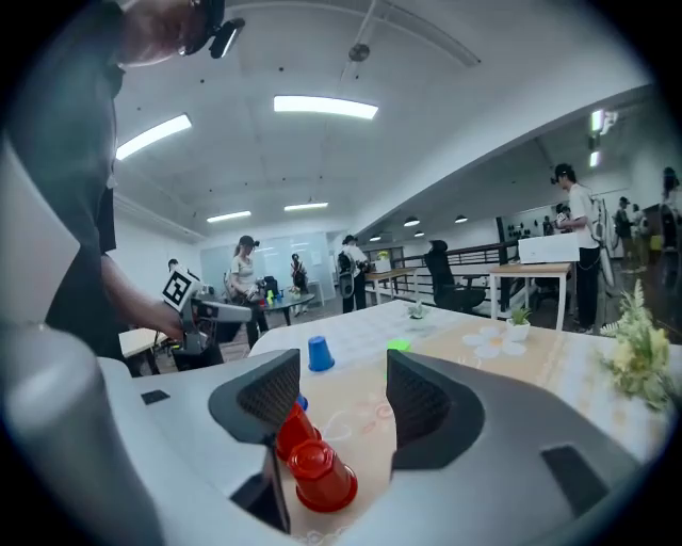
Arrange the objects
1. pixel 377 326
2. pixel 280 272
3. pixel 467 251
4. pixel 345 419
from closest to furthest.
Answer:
1. pixel 345 419
2. pixel 377 326
3. pixel 467 251
4. pixel 280 272

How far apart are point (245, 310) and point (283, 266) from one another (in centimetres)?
507.9

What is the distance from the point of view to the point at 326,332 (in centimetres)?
65.2

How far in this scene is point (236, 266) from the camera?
68.50 inches

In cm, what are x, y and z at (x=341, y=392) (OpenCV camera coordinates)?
(-0.1, 25.0, 29.0)

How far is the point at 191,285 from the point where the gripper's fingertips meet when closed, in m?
0.297

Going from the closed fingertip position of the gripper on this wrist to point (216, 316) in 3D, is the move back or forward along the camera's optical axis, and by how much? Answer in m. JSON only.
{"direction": "forward", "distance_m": 0.139}

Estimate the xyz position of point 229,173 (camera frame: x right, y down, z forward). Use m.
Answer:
(-2.769, -2.457, 3.145)

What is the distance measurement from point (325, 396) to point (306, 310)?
4.000 metres

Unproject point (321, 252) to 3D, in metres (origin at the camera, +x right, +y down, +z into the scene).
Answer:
(-0.692, -0.691, 5.385)

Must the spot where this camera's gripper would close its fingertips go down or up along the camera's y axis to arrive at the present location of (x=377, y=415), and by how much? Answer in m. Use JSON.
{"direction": "down", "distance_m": 0.190}

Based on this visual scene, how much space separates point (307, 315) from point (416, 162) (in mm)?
4017

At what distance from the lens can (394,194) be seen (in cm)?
333.3

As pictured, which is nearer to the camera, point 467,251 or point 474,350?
point 474,350

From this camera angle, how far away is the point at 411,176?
8.936ft

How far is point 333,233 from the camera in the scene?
555.0 cm

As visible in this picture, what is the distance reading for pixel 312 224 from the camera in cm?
531.9

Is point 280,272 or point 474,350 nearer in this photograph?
point 474,350

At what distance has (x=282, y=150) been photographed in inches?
115.08

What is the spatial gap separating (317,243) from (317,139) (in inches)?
124.89

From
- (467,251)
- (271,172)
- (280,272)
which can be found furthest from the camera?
(280,272)

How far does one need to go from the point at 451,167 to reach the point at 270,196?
4.868 m

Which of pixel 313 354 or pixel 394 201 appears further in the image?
pixel 394 201

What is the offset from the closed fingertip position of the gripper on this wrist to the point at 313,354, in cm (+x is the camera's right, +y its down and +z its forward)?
(-6.6, 16.0, 28.4)

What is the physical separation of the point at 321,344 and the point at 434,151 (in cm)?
318.4

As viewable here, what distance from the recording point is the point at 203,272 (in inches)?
163.05

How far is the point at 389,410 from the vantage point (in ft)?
0.737
